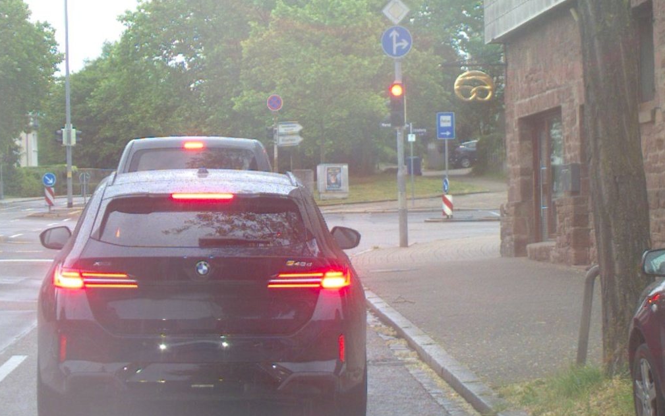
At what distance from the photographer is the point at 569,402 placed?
13.2 meters

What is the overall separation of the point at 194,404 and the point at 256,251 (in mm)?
886

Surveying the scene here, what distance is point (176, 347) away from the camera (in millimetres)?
12071

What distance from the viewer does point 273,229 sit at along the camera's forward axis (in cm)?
1220

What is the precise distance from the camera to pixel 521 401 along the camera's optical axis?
13684mm

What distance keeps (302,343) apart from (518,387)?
275 cm

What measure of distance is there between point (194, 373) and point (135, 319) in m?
0.44

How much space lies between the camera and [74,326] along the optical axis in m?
12.1

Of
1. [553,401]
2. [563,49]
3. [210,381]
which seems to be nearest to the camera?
[210,381]

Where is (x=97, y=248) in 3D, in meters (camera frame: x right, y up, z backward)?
(-1.26, -0.22, -12.14)

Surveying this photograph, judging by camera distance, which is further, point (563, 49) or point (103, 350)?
point (563, 49)

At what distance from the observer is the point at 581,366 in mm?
15839

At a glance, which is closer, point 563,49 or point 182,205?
point 182,205

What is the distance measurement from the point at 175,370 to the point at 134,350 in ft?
0.82

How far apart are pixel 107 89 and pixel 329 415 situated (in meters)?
2.12

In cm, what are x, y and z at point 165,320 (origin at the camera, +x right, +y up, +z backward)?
(-90, -60, -1217)

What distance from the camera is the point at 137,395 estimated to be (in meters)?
12.2

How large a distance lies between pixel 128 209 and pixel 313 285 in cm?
108

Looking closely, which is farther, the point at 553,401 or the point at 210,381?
the point at 553,401

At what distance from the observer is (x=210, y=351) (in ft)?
39.8

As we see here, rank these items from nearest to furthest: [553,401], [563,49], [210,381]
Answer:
[210,381], [553,401], [563,49]

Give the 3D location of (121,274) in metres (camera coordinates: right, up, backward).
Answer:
(-1.14, -0.36, -12.18)

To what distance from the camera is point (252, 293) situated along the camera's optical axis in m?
12.2
